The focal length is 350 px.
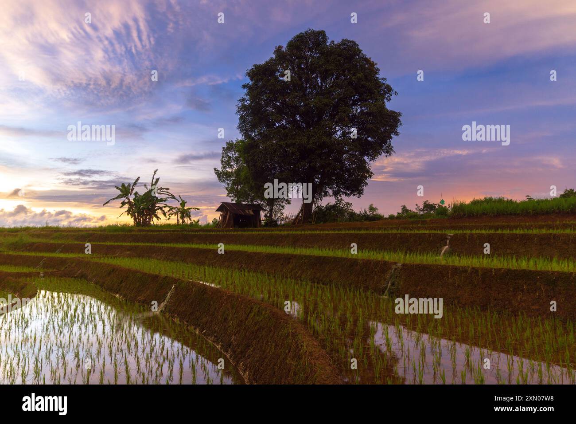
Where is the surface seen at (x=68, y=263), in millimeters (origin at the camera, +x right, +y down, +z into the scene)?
(-10108, 2376, 16328)

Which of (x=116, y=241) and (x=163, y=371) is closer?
(x=163, y=371)

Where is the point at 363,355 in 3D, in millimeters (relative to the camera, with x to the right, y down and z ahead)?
(950, 1807, 4484)

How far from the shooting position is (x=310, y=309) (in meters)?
6.70

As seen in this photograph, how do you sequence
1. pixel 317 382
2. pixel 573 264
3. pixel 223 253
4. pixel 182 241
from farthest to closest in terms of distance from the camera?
pixel 182 241 → pixel 223 253 → pixel 573 264 → pixel 317 382

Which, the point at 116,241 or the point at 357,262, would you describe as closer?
the point at 357,262

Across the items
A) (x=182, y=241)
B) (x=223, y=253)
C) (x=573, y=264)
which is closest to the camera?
(x=573, y=264)

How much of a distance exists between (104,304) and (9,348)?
11.8 feet

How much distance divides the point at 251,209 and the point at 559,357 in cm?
2965

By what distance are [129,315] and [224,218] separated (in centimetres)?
2337

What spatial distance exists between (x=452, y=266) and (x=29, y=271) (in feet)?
53.1

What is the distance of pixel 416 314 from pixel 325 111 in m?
22.3

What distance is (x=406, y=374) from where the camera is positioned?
155 inches

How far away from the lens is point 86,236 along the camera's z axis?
29891 millimetres

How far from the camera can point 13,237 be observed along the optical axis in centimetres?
2842

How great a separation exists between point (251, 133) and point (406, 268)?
22.9 m

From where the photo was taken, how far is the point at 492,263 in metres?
7.77

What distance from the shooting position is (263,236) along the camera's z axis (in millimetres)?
17906

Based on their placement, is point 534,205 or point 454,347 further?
point 534,205

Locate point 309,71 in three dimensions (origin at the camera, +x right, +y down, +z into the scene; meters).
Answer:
(1.75, -11.23, 28.31)

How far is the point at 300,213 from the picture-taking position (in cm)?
2933

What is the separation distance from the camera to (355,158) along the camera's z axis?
85.1 feet

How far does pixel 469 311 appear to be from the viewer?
6.40 m
